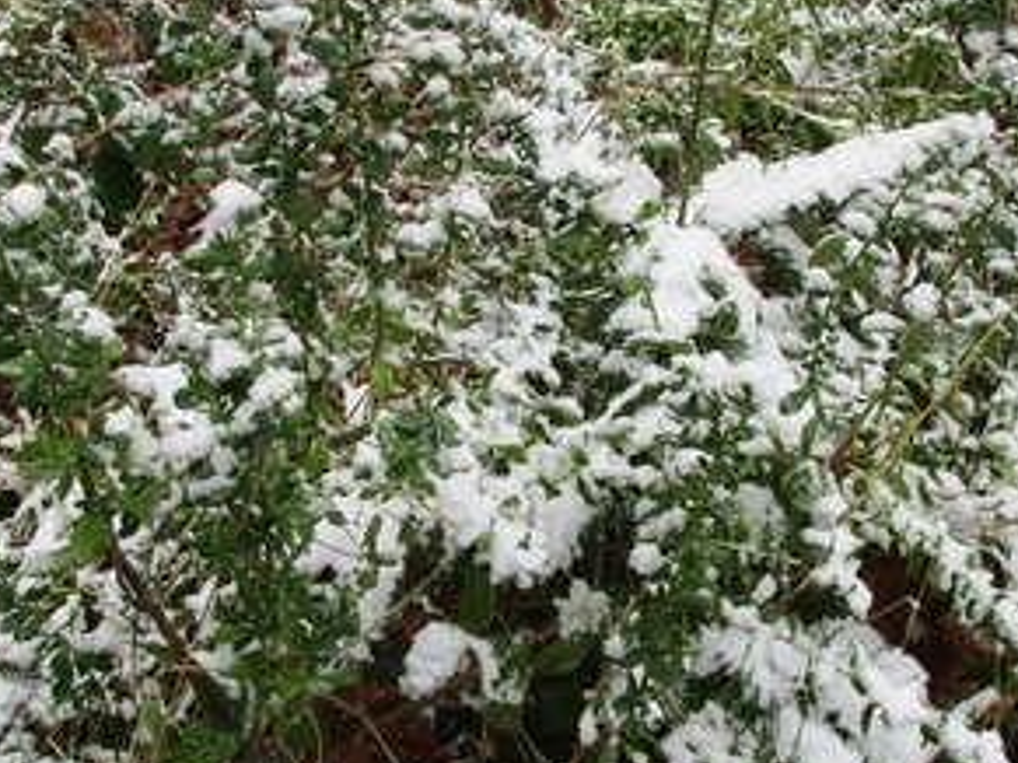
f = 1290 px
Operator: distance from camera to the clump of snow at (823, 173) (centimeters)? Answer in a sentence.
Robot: It's 103.4 cm away.
